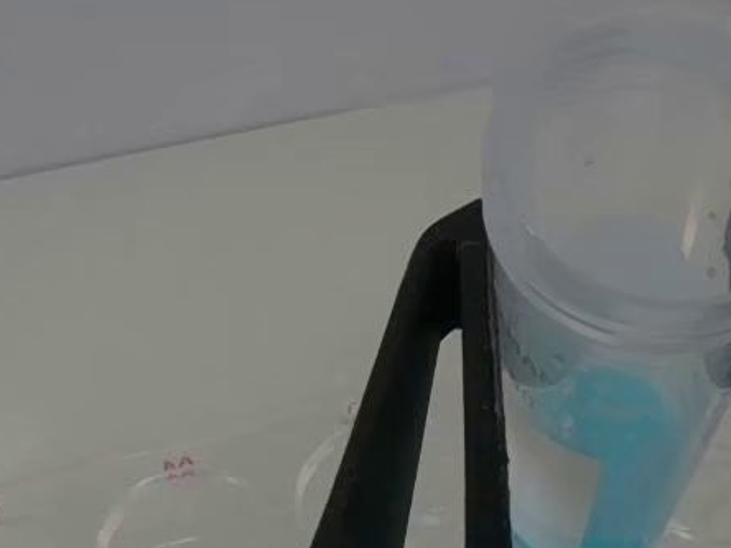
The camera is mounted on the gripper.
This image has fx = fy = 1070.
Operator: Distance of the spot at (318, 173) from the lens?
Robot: 38.3 cm
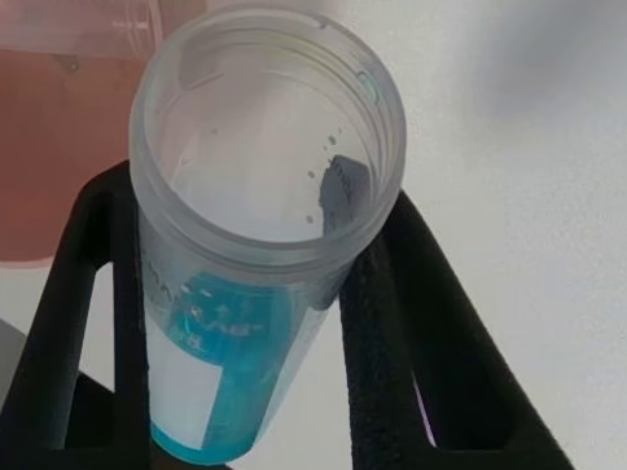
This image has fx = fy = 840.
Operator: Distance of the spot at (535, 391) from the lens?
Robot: 30.5 cm
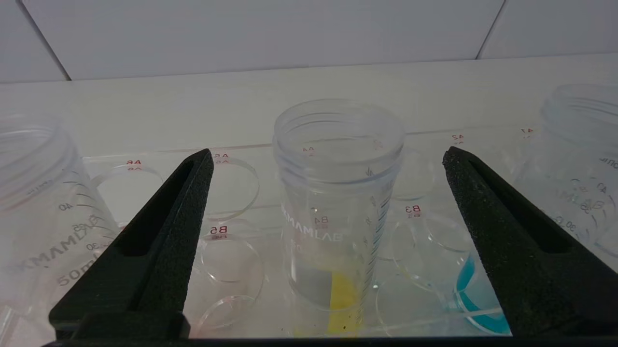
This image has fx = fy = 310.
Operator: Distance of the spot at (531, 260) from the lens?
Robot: 7.5 cm
